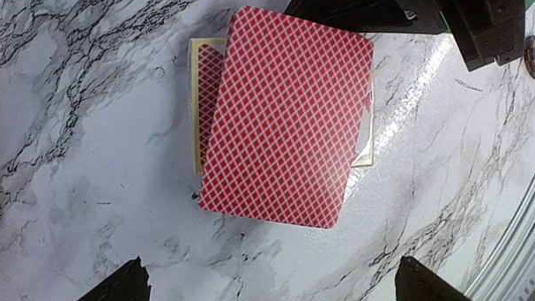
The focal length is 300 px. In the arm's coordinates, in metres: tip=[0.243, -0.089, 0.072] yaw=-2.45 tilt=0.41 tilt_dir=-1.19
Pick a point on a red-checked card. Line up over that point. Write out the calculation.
Red-checked card: pixel (294, 87)
Where the gripper would land: (254, 216)
Gap right in the picture ≈ 0.015 m
Gap up in the picture ≈ 0.067 m
Picture right, in the arm's axes = (cos(yaw), sin(yaw)) = (cos(-2.45), sin(-2.45)) = (-0.770, -0.638)
Picture up, in the arm's axes = (-sin(yaw), cos(yaw)) = (0.638, -0.770)
Move = gap right × picture right + gap up × picture up = 0.015 × (-0.770, -0.638) + 0.067 × (0.638, -0.770) = (0.031, -0.061) m
New position = tip + move = (0.243, -0.089) + (0.031, -0.061) = (0.274, -0.150) m
Distance to move = √(0.031² + (-0.061)²) = 0.068 m
Lined up before moving (within 0.02 m)? 0.068 ≥ 0.02, so no
